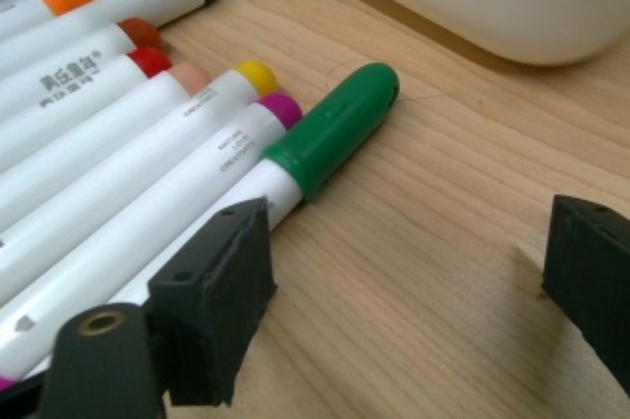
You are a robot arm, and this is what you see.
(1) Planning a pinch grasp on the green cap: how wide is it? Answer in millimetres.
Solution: Around 16 millimeters across.
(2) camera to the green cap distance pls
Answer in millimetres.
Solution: It's about 113 millimeters away.
